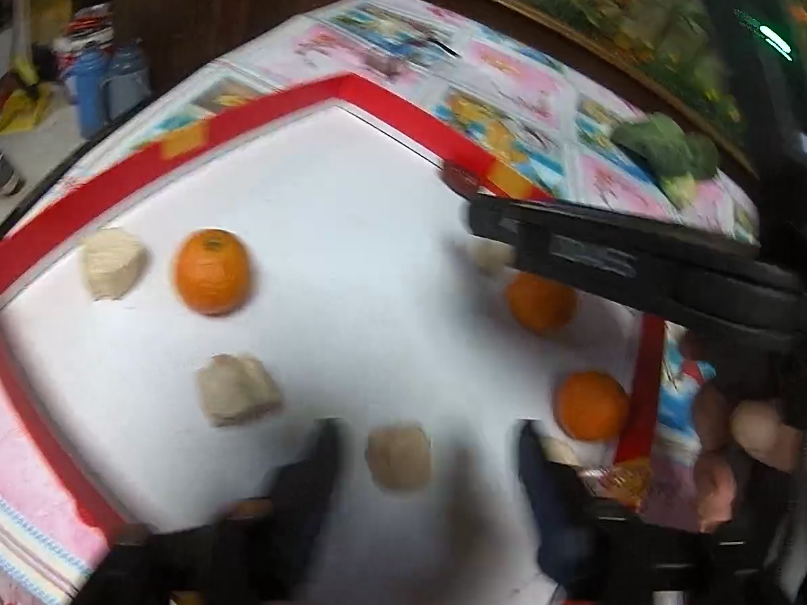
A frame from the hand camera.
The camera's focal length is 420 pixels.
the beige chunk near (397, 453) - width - 2.2 cm
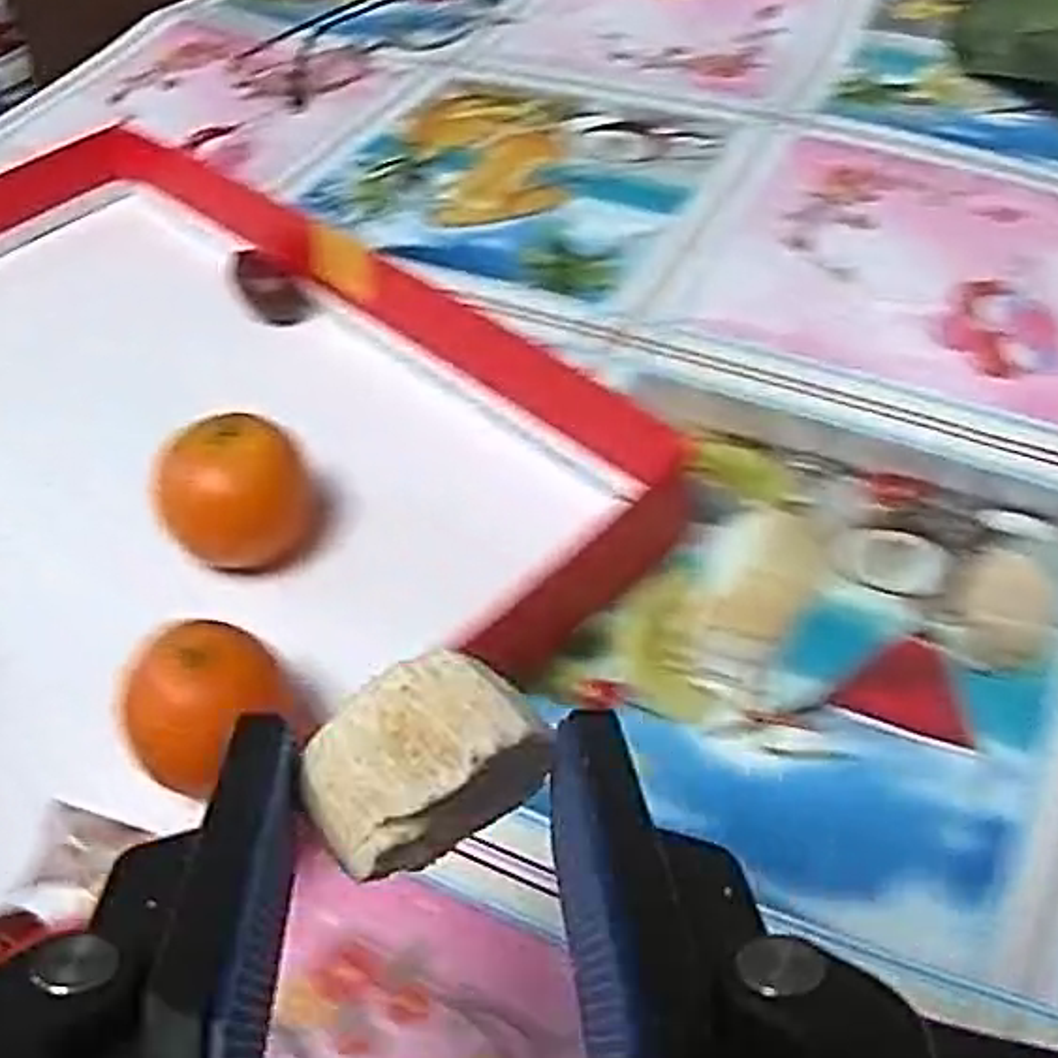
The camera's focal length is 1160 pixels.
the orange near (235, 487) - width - 3.2 cm
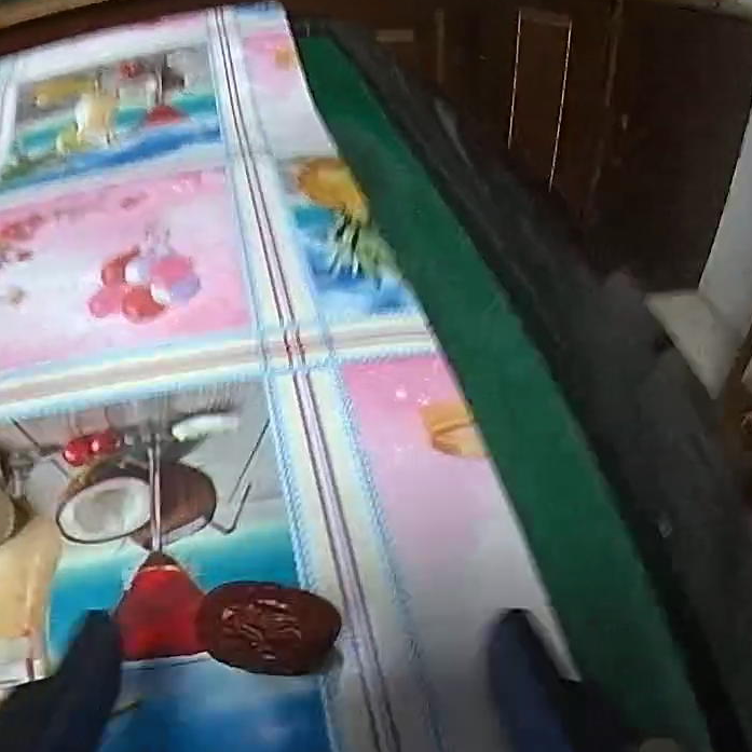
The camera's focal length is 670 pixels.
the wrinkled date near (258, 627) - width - 1.7 cm
